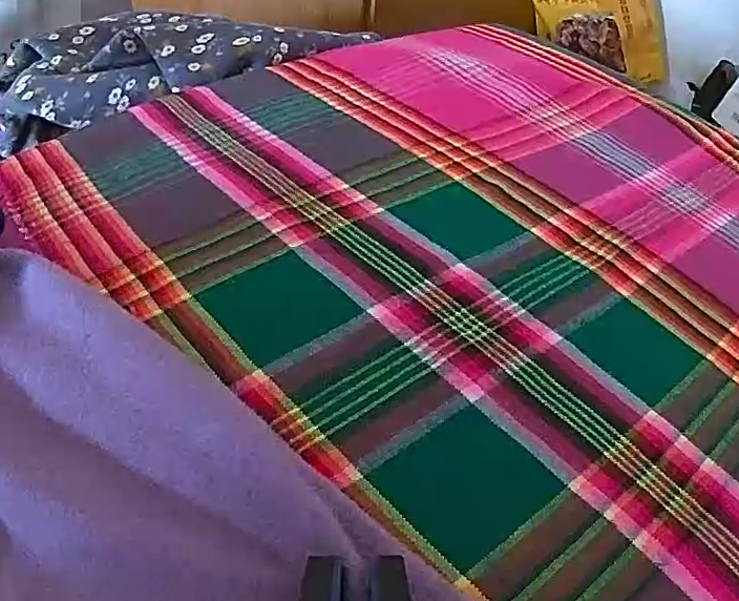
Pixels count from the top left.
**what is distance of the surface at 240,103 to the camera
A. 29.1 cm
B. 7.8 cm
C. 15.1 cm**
A

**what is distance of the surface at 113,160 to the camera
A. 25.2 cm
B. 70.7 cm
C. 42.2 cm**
A

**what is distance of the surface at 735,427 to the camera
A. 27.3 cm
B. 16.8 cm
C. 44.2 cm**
B

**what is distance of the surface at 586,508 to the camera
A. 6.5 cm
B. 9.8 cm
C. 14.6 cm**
C

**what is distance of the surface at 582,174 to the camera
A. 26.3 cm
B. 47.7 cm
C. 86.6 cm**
A

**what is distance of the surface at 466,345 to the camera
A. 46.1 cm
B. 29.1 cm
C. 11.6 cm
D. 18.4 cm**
D

